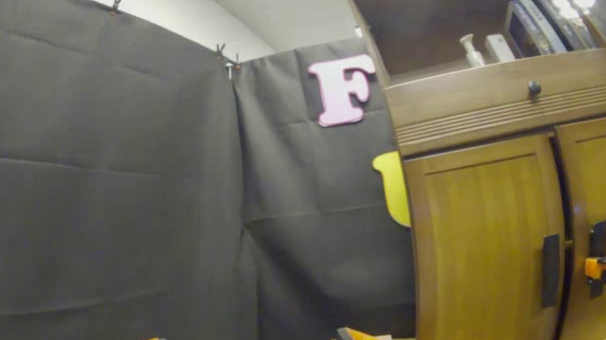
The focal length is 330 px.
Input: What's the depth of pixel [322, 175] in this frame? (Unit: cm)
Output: Pixel [322, 175] sits about 119.4 cm away.
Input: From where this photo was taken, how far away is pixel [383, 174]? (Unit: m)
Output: 1.148 m.
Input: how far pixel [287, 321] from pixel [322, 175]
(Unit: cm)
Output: That's roughly 63.3 cm.
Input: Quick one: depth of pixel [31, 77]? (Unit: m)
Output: Pixel [31, 77] sits about 0.544 m away.
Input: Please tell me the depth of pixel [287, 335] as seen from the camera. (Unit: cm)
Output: Approximately 104.3 cm.
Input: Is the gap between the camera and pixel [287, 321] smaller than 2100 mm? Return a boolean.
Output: true
